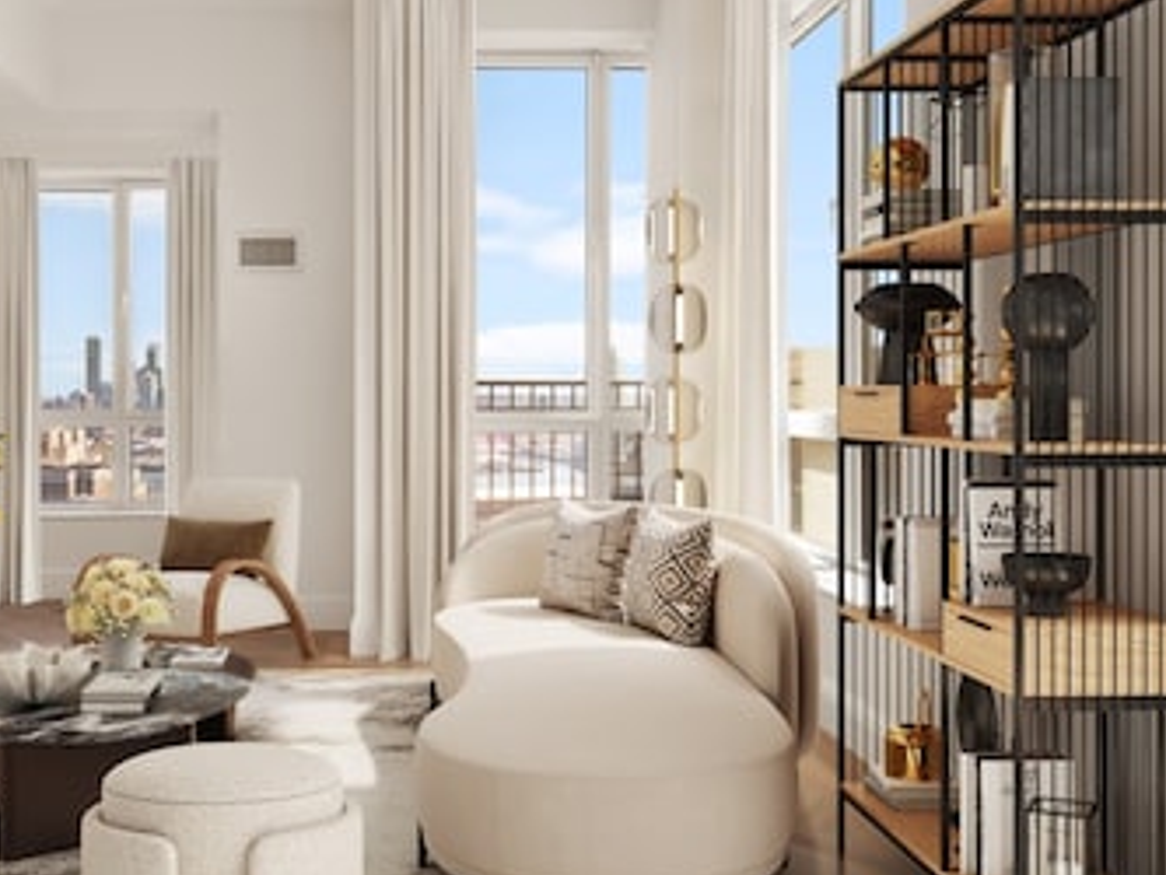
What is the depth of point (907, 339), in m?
3.367
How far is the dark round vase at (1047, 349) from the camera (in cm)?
273.6
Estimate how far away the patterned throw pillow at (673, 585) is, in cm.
409.4
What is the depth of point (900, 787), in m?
3.449
